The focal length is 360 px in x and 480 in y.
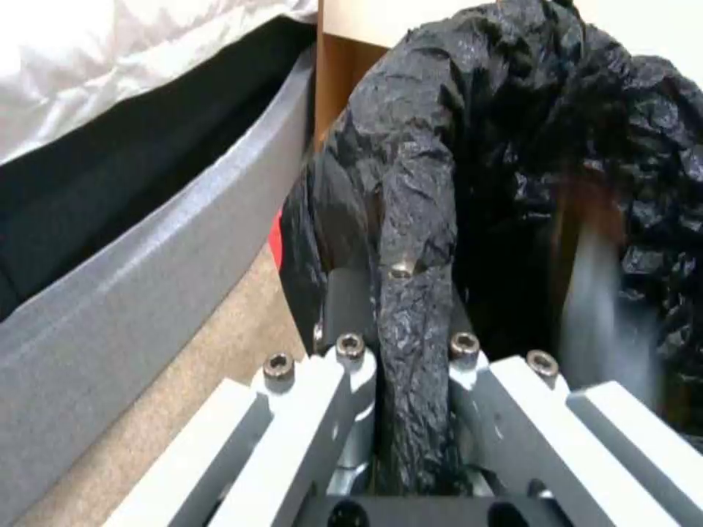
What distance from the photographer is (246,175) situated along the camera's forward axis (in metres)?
0.647

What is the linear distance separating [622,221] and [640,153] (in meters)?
0.028

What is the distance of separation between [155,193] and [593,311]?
1.737ft

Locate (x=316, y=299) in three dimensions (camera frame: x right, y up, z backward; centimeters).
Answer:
(-1.4, -1.1, -14.8)

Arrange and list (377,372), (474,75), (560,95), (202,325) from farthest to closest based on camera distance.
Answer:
1. (202,325)
2. (560,95)
3. (474,75)
4. (377,372)

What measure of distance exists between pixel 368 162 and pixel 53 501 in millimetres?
561

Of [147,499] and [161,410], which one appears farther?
[161,410]

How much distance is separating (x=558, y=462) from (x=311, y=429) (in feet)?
0.153

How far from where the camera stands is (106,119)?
426 millimetres

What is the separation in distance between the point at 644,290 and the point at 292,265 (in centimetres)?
18.9

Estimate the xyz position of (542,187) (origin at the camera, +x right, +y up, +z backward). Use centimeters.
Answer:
(10.1, 3.0, -18.7)

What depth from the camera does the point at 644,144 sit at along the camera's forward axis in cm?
17.1

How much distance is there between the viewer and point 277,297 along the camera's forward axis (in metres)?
0.703

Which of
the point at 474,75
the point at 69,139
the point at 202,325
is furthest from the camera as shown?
the point at 202,325

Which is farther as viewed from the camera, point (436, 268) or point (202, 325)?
point (202, 325)

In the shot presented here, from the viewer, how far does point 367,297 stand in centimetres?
11.3

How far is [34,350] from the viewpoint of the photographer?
38.5 centimetres

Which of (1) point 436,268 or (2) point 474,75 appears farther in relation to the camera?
(2) point 474,75

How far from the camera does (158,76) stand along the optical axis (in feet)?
1.444

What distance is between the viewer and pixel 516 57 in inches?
5.84

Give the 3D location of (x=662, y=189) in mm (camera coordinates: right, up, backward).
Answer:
(154, 27, -175)

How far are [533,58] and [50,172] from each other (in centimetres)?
46.1

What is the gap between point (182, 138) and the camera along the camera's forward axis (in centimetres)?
54.0
